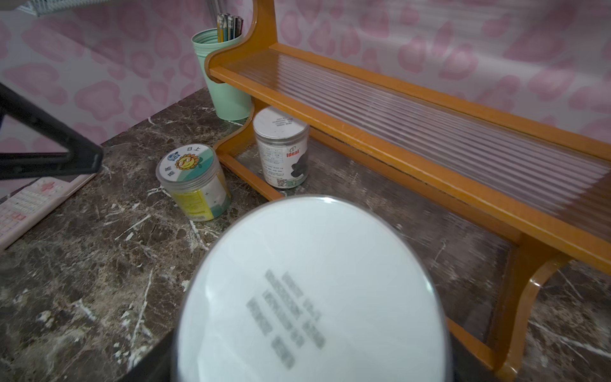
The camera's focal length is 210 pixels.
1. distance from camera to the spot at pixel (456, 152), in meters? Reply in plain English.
The camera is separated from the spot at pixel (456, 152) by 0.209 m.
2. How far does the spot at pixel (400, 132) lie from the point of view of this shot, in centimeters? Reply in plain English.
The camera is separated from the spot at pixel (400, 132) by 23.0 cm.
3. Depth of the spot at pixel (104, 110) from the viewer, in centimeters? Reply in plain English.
Relative to the camera, the spot at pixel (104, 110) sits at a depth of 51.5 cm.
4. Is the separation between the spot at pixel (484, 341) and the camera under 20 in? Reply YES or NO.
YES
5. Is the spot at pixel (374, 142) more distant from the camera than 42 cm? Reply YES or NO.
NO
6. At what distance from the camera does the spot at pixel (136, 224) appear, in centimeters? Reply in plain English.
The spot at pixel (136, 224) sits 35.3 cm from the camera.
